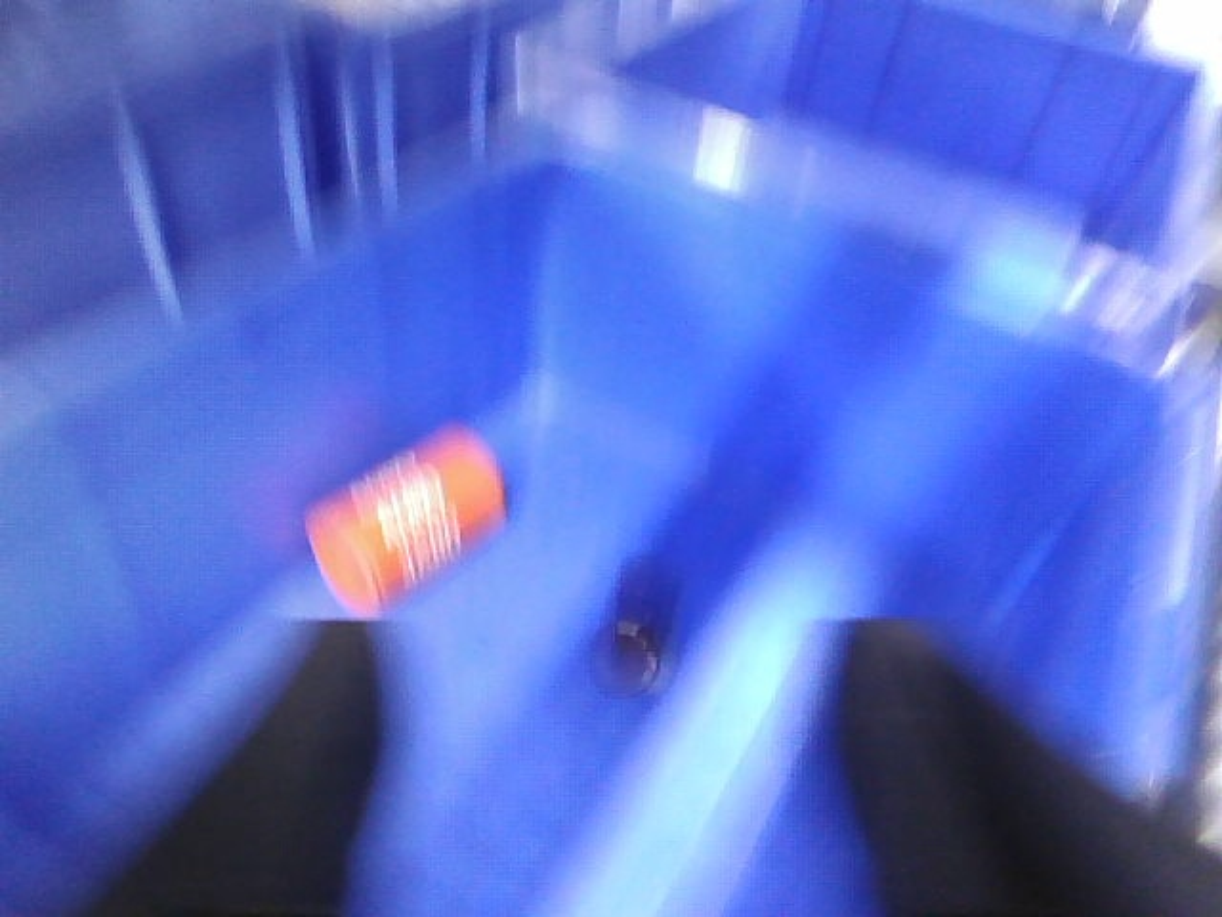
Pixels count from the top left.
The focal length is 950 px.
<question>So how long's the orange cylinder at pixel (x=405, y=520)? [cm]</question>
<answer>9.3 centimeters</answer>
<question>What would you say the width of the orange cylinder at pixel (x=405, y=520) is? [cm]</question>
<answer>5.3 centimeters</answer>
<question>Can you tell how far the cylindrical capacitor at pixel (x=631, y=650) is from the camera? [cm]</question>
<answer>42.1 centimeters</answer>
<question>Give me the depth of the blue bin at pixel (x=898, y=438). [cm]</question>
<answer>46.5 centimeters</answer>
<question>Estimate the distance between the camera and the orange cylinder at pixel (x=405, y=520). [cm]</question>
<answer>39.8 centimeters</answer>
